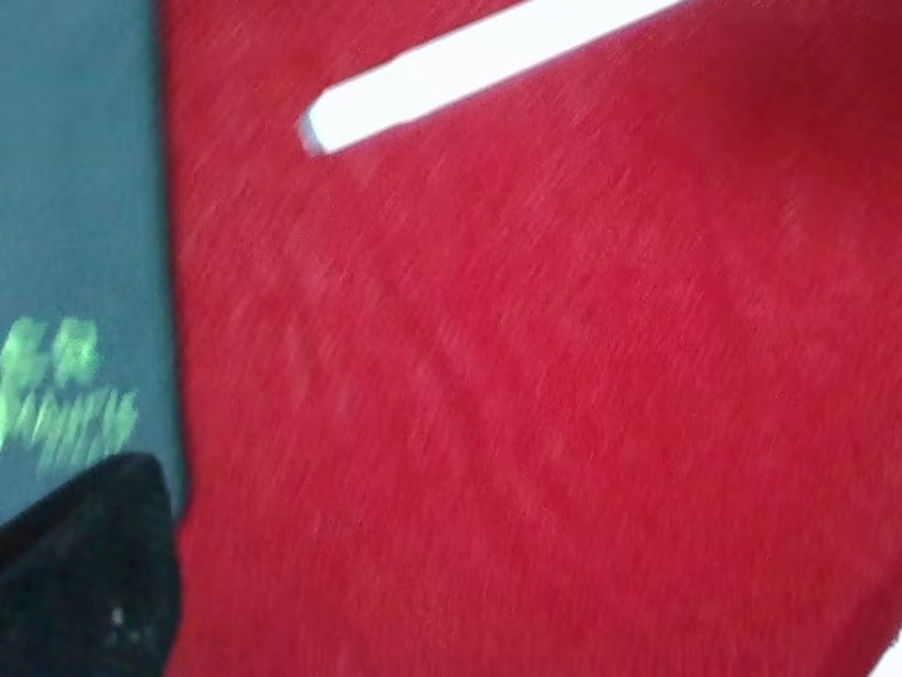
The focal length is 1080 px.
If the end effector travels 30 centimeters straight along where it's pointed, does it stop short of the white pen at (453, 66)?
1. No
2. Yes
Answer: 1
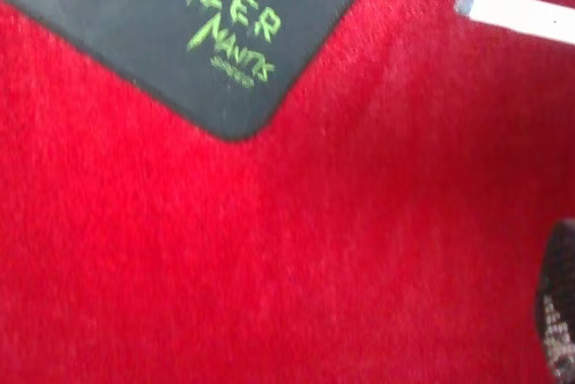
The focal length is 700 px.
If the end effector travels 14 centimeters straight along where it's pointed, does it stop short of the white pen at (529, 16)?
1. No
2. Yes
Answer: 2
